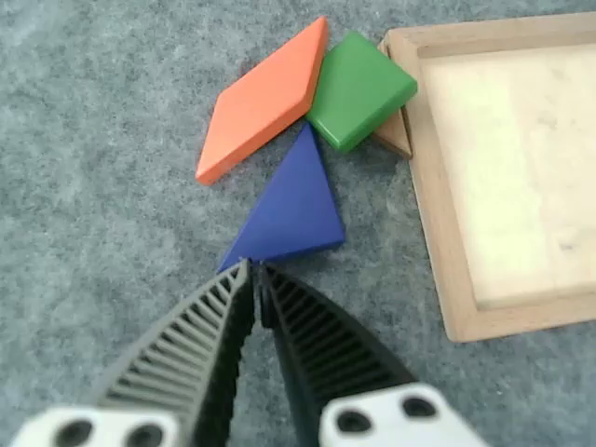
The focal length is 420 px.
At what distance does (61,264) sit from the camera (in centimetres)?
14.7

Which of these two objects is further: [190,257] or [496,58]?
[496,58]

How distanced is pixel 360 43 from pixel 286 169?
5.4cm

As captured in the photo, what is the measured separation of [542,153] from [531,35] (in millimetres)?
48

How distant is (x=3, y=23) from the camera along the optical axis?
16.3cm

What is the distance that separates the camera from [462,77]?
0.562ft

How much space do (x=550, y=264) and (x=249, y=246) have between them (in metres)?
0.113

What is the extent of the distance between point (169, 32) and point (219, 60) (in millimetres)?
23

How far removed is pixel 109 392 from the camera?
8.2 cm

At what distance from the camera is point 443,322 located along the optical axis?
0.504ft

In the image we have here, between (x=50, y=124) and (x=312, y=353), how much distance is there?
0.132 m

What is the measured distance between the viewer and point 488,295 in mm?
155

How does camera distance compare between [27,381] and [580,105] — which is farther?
[580,105]

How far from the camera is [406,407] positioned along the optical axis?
0.252 feet

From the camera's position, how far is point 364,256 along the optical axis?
0.156m

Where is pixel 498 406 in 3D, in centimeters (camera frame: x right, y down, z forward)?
(7.1, 6.4, 14.9)

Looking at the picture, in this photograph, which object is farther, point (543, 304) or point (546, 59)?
point (546, 59)

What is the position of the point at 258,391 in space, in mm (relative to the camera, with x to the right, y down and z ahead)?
(-13, 57, 144)

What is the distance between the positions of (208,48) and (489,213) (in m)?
0.127

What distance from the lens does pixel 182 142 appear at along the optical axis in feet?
0.524

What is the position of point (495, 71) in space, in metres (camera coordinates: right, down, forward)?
(0.082, -0.063, 0.173)
